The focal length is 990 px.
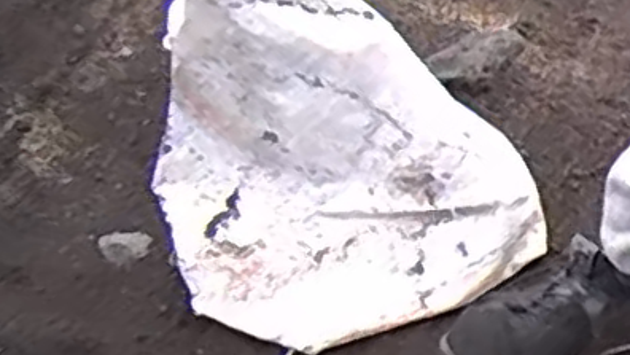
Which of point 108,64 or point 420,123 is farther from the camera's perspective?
point 108,64

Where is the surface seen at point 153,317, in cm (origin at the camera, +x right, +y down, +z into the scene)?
(-15.9, 13.9, 101.6)

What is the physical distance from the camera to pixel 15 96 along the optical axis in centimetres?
125.4

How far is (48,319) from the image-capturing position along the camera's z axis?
1.037 meters

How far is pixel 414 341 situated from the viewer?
3.115 ft

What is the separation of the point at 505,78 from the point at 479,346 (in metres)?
0.377

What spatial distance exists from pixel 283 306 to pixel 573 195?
12.50 inches

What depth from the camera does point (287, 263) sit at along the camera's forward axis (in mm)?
1014

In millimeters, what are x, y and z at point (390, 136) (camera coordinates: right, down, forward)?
(75, -41, 982)

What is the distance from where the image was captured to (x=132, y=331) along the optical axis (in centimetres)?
101.3

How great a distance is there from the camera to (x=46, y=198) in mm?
1155

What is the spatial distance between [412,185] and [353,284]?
11.4 centimetres

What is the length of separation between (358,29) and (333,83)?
0.059 metres

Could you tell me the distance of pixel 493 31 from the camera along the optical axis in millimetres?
1168

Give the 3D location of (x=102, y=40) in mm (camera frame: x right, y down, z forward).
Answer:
(-262, -171, 1263)

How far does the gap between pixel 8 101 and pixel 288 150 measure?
0.412 m

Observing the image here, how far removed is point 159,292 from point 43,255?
149mm

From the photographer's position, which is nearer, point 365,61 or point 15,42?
point 365,61

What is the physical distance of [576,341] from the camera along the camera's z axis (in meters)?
0.850

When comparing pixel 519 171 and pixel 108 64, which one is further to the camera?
pixel 108 64

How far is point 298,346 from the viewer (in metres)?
0.973
